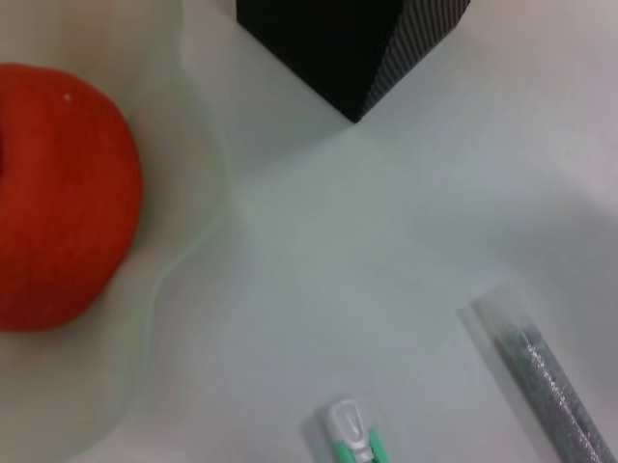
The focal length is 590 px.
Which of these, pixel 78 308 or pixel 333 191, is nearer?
pixel 78 308

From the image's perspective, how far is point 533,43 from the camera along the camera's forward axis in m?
0.265

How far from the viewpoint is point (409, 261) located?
9.06 inches

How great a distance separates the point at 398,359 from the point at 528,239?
0.073m

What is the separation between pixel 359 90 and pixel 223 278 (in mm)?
88

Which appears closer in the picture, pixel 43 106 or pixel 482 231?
pixel 43 106

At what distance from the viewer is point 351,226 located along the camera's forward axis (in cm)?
23.3

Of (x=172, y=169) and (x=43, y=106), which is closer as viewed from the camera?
(x=43, y=106)

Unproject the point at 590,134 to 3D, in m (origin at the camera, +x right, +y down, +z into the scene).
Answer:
(0.123, -0.043, 0.253)

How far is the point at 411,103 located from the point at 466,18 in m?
0.052

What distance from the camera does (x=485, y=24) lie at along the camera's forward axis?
10.49 inches

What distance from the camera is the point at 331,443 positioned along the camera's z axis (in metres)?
0.207

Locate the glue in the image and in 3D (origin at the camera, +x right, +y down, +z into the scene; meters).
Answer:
(550,386), at (0.090, 0.055, 0.215)

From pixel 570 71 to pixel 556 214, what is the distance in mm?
69

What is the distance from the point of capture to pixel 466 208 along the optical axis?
0.783 ft

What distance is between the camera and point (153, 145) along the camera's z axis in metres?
0.205

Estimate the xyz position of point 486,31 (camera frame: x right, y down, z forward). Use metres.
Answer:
(0.082, -0.091, 0.265)

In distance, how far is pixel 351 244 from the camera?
230 mm
